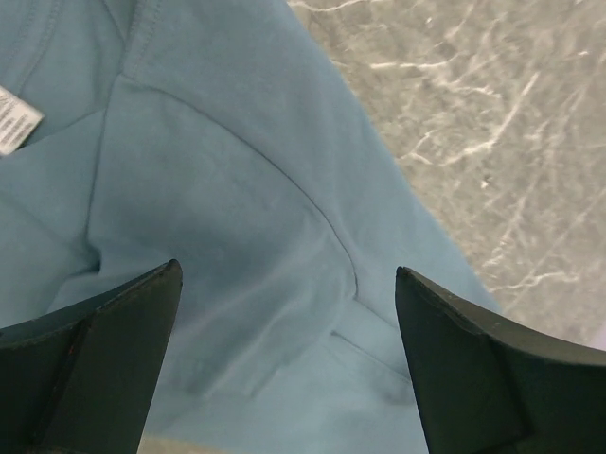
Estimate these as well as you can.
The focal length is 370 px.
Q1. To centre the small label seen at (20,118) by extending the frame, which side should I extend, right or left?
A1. Left.

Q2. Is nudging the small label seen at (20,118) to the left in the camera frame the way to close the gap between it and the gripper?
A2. No.

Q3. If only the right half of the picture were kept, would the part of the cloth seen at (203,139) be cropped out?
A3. Yes.

